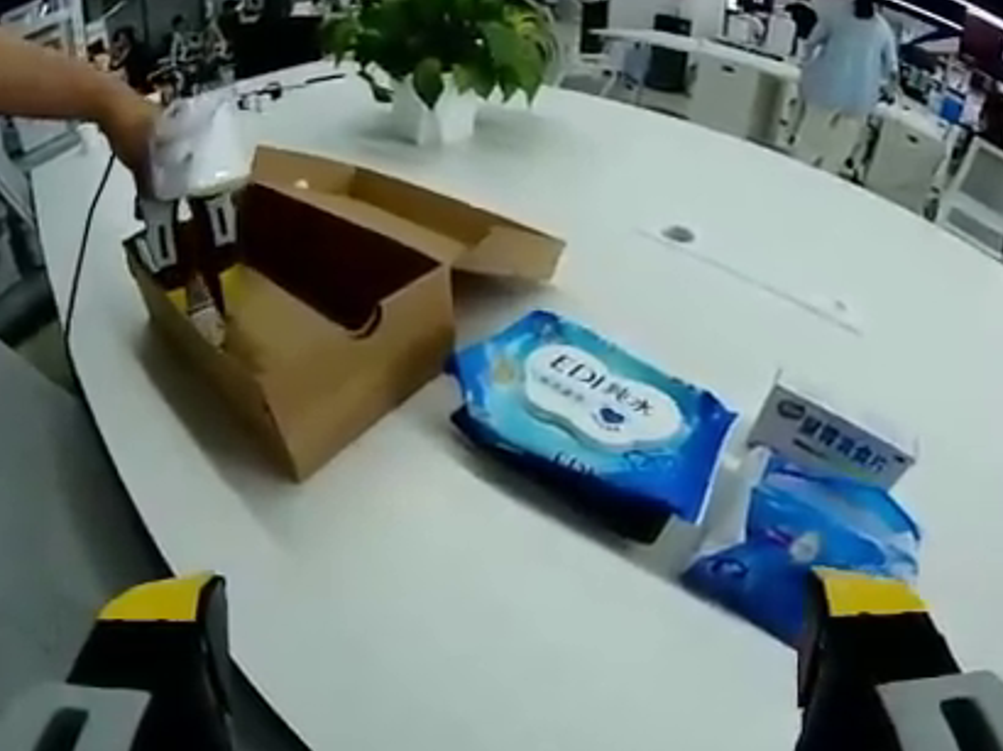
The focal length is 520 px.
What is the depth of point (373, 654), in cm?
23.0
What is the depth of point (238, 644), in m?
0.22
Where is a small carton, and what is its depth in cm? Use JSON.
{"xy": [338, 297], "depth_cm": 44.2}
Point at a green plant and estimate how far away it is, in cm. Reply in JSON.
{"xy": [429, 33], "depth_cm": 63.7}
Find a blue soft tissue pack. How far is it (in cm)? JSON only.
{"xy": [571, 407], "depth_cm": 31.0}
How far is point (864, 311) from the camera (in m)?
0.49
